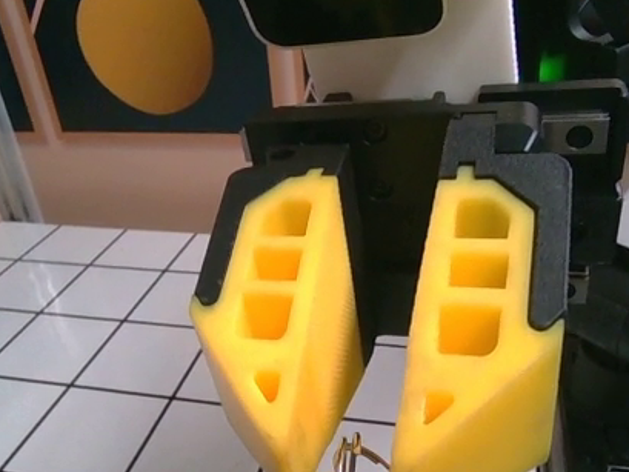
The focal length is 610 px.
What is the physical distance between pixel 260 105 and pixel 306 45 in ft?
2.113

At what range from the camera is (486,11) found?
13.9cm

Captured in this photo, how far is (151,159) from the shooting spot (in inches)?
32.85

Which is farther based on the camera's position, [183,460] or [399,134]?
[183,460]

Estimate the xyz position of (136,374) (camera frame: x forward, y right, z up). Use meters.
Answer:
(0.548, -0.162, -0.126)

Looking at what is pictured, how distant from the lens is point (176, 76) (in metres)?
0.774

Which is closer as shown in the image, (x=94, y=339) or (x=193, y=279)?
(x=94, y=339)

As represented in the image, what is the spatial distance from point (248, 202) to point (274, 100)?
2.112 ft

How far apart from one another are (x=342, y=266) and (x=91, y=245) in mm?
704

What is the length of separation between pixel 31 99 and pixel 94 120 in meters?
0.093

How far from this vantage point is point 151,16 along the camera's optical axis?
0.747m

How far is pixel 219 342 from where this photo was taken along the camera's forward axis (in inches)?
4.47

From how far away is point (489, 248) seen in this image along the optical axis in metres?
0.113

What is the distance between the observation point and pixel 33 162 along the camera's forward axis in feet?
2.912

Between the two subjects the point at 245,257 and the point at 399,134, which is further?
the point at 399,134

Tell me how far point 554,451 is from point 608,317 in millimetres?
116

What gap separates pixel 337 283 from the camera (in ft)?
0.431

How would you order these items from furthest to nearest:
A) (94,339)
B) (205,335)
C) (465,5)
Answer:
(94,339) > (465,5) > (205,335)

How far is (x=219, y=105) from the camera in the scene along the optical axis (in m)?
0.778

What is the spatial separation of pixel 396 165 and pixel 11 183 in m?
0.872

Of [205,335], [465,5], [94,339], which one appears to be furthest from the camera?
[94,339]

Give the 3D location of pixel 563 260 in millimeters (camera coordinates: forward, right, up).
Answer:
(108, 45, -4)

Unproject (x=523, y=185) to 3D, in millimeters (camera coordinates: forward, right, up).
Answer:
(120, 41, 10)
